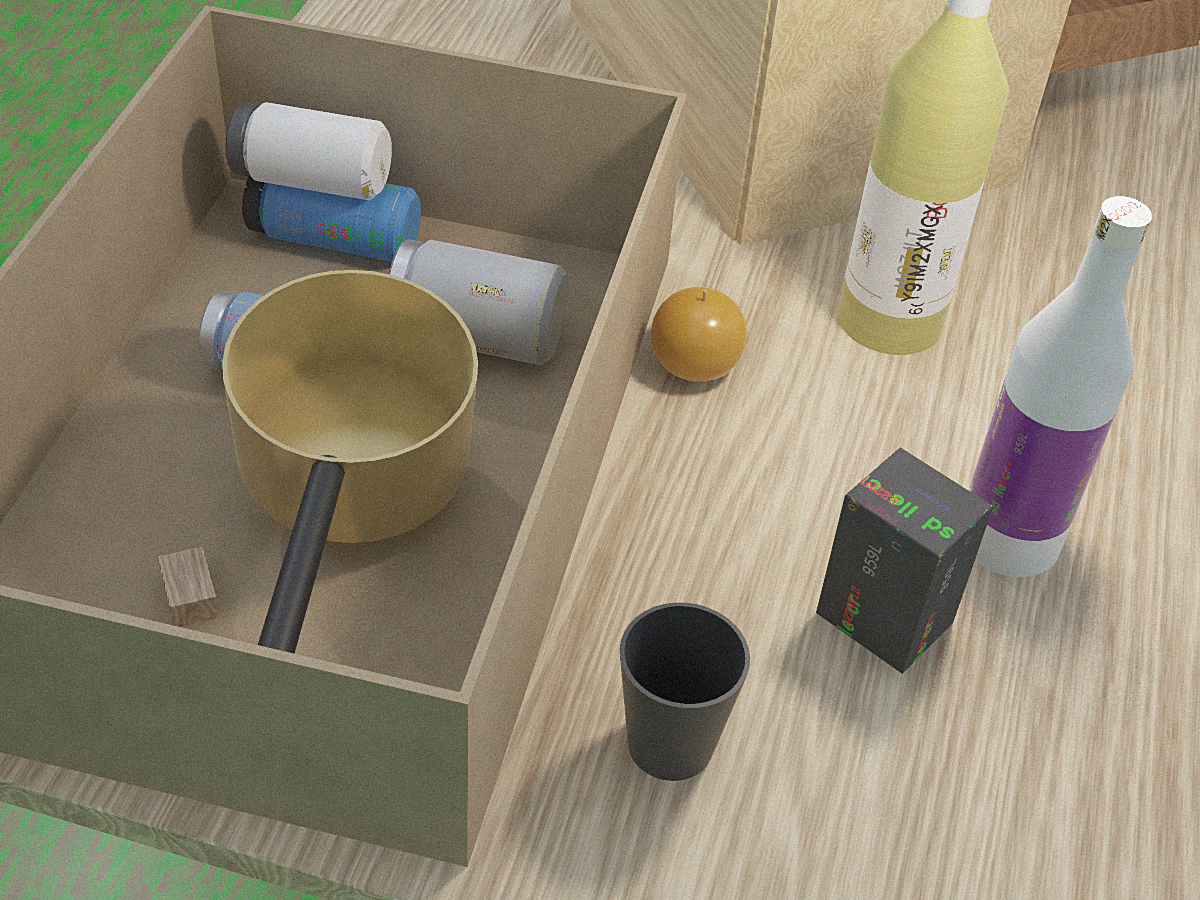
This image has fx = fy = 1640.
The distance from the jar @ (492, 295) to the cup @ (683, 672) is 35 centimeters.
The camera's distance to the jar @ (492, 295) comes out to 125 centimeters.
From the lens, the spot at (138, 579) is about 113 centimeters away.
